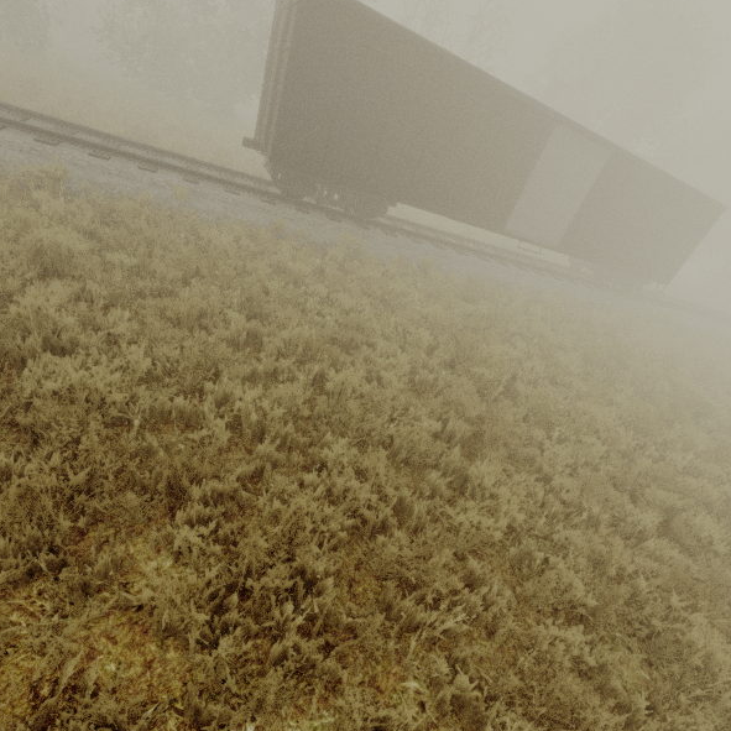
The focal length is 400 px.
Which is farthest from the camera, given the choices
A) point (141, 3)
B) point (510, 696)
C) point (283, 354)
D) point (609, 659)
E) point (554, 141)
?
point (141, 3)

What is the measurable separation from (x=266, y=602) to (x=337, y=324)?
16.7 ft

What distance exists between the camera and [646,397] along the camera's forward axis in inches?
388

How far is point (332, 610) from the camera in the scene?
10.6 ft

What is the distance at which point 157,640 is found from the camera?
2.89m

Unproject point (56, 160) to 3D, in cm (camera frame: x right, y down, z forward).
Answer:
(-628, -418, 826)

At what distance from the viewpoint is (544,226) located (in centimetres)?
1812

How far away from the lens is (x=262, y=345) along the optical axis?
614 centimetres

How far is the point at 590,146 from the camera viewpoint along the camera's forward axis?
15671 millimetres

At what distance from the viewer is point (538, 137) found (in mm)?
11907

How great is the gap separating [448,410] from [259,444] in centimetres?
284

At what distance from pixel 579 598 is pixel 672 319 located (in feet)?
61.5

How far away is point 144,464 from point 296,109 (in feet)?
29.7

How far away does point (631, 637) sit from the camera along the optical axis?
162 inches

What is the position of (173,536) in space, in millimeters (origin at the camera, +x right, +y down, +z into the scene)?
(-1513, 1353, 3172)

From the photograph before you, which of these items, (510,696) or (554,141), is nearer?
(510,696)

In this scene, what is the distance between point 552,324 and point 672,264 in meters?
9.95

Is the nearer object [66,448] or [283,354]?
[66,448]

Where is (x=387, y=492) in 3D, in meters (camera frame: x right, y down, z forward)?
(0.23, 1.29, 4.00)

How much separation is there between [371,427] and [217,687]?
9.92ft

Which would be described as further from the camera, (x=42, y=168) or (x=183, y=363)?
(x=42, y=168)

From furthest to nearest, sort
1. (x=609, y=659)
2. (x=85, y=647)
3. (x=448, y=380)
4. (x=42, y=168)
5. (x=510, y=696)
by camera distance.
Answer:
1. (x=42, y=168)
2. (x=448, y=380)
3. (x=609, y=659)
4. (x=510, y=696)
5. (x=85, y=647)

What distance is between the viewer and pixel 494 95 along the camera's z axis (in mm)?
10809
